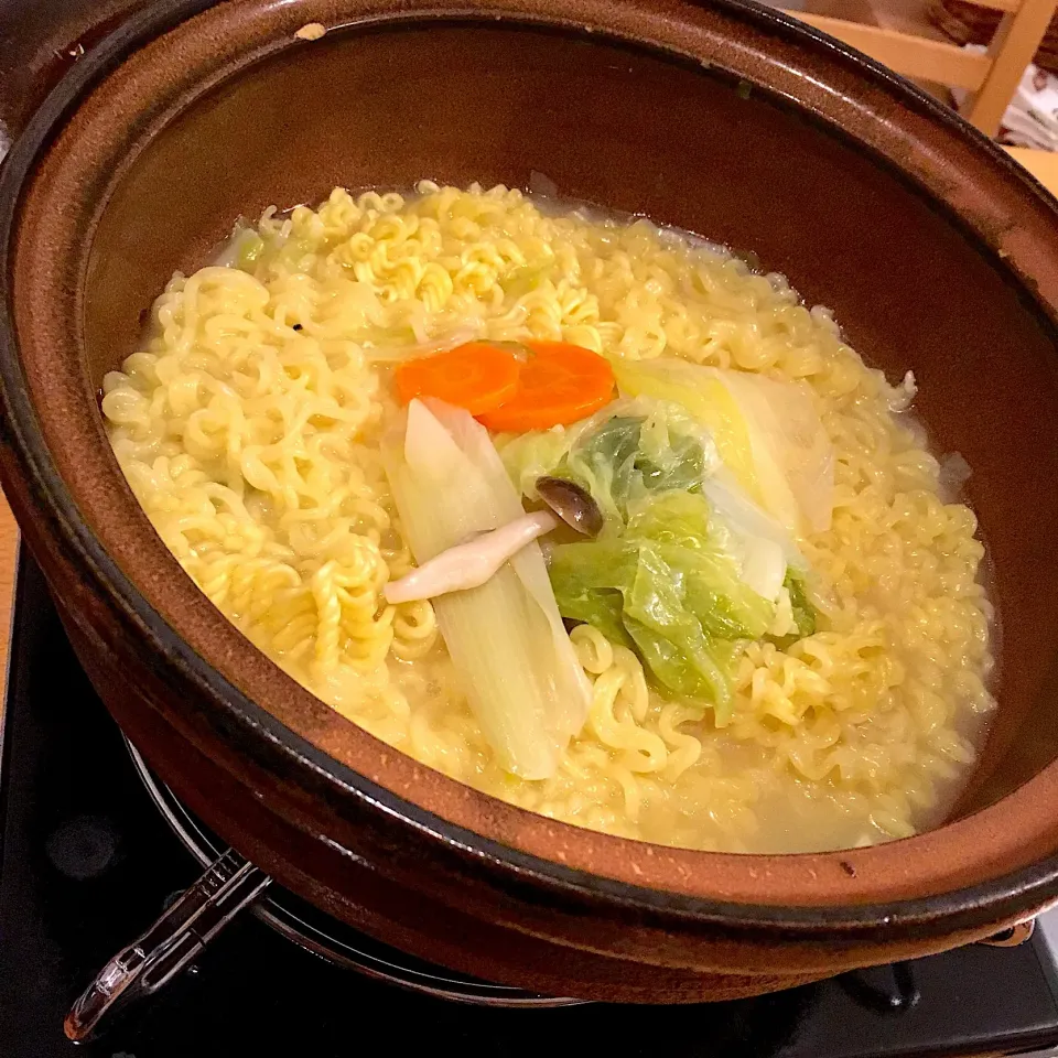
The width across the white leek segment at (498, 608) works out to 1.0in.
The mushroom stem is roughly 0.4in across.
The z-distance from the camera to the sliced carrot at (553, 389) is 14.7in.
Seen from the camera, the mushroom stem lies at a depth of 13.0in.
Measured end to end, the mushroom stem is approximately 1.6in.
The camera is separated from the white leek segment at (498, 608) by 13.0in.
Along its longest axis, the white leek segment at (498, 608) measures 3.2in.
